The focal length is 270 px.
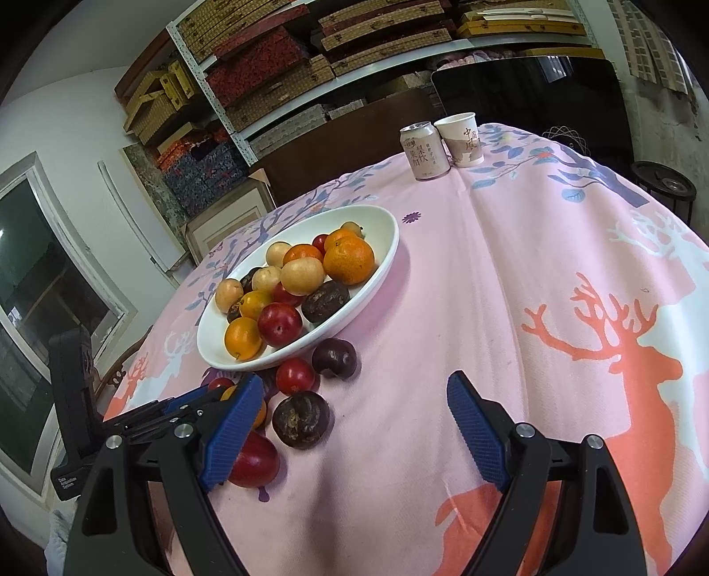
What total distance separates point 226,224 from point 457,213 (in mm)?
1305

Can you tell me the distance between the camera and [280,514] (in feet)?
0.428

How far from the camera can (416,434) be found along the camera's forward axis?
140 mm

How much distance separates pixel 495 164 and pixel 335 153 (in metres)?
0.902

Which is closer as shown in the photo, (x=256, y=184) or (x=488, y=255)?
(x=488, y=255)

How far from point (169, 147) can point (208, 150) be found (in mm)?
268

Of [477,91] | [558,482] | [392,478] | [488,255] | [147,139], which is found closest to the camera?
[558,482]

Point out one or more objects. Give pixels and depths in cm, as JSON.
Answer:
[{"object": "drink can", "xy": [421, 151], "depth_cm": 36.9}, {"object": "brown fruit", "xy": [301, 419], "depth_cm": 15.8}, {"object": "paper cup", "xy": [463, 140], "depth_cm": 34.8}]

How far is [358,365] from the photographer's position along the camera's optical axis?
198mm

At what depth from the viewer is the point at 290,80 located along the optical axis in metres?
0.856

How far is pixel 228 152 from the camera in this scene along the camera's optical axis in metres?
1.167

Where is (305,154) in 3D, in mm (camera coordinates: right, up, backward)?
(-227, 665, -1082)

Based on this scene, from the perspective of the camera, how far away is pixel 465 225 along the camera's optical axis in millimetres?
264

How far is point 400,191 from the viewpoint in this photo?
0.414 m

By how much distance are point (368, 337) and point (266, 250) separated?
0.814ft

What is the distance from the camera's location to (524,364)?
13.3 cm

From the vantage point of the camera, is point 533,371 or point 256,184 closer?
point 533,371

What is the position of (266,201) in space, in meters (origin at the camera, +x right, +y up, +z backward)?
(-0.427, 0.481, -1.185)
